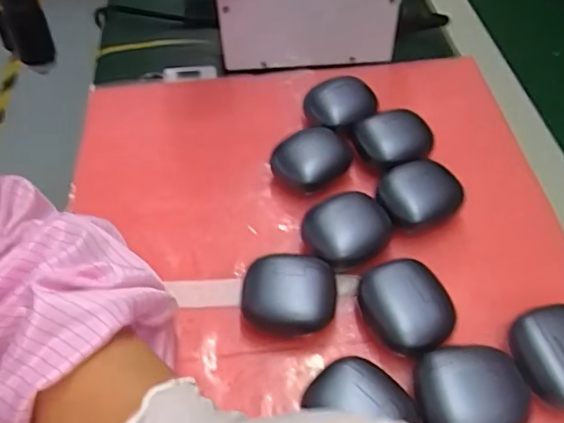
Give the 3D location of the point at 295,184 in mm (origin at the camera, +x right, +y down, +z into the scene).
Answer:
(10, -19, 373)

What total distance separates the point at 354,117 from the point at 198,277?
0.572 ft

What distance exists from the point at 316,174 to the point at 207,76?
18.0 centimetres

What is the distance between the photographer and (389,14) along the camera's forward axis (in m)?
0.443

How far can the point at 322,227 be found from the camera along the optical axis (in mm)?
335

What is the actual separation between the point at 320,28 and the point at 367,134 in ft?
0.386

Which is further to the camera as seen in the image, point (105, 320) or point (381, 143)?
point (381, 143)

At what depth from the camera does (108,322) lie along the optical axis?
9.29 inches

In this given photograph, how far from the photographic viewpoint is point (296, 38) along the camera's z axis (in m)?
0.454

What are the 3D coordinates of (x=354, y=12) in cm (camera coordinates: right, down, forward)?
(6.1, -16.7, 43.7)

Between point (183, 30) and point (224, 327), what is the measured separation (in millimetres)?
343

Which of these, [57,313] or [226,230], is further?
[226,230]

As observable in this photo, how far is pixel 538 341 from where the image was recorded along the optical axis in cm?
28.5

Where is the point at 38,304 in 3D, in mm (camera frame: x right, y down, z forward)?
(-107, 41, 229)

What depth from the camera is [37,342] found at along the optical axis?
0.229 metres

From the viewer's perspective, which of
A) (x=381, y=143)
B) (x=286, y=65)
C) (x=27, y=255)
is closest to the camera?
(x=27, y=255)

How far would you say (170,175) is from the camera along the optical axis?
40.4 cm

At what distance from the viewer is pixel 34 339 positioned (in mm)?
228

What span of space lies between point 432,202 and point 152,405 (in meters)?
0.222

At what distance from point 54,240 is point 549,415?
0.275 m

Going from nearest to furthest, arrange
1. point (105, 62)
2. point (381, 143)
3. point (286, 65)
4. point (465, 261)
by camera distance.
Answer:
point (465, 261), point (381, 143), point (286, 65), point (105, 62)

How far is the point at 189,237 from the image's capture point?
0.364m

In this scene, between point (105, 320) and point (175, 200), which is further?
point (175, 200)
